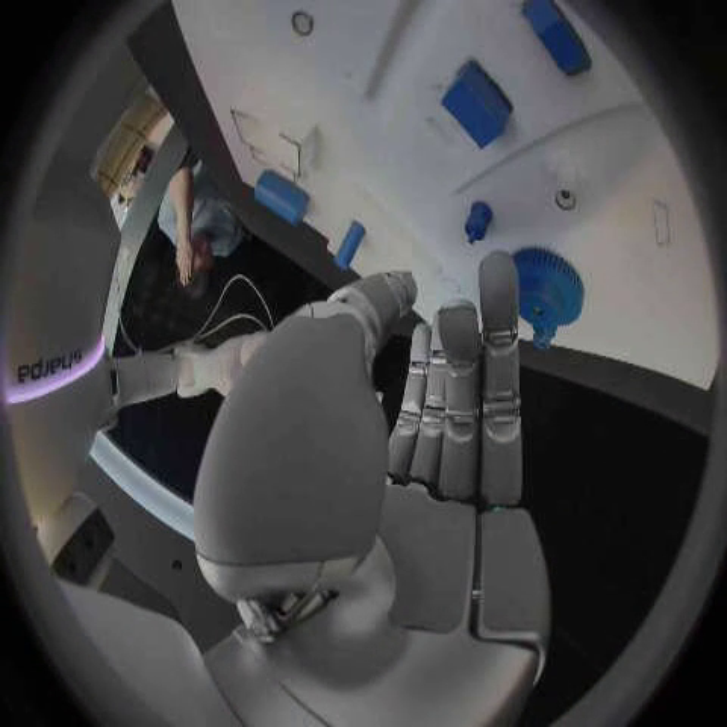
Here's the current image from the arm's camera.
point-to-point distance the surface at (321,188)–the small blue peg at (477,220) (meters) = 0.15
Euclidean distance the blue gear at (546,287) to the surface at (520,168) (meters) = 0.06
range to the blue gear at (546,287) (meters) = 0.09
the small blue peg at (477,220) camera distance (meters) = 0.10
